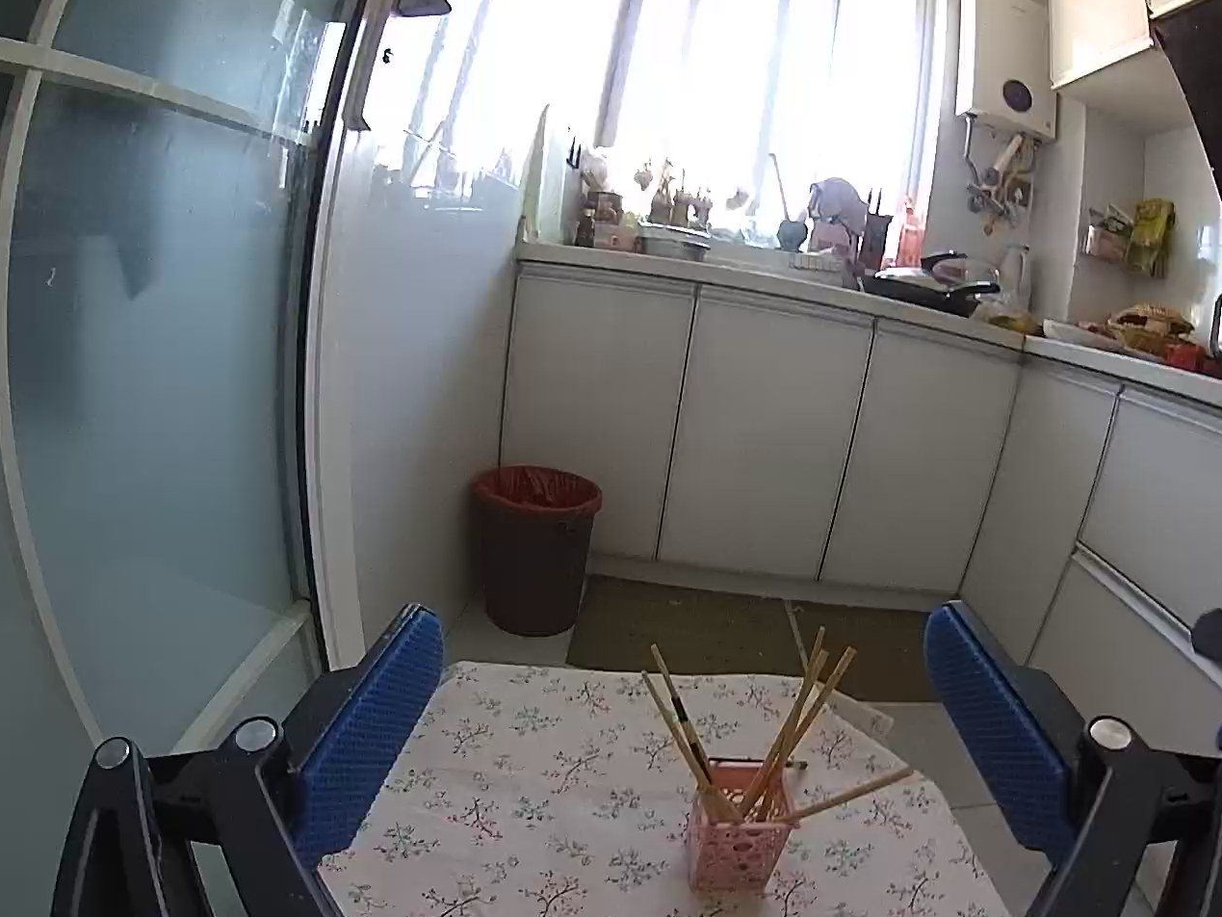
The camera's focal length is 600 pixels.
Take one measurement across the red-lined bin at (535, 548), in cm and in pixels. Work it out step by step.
Real size ~ 36.9 cm
Edges: (508, 633), (541, 466)
Apparent size = sqrt((541 - 508)**2 + (633 - 466)**2) = 170 px
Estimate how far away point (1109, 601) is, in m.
0.847
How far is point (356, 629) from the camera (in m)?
0.487
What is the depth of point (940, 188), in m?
1.677
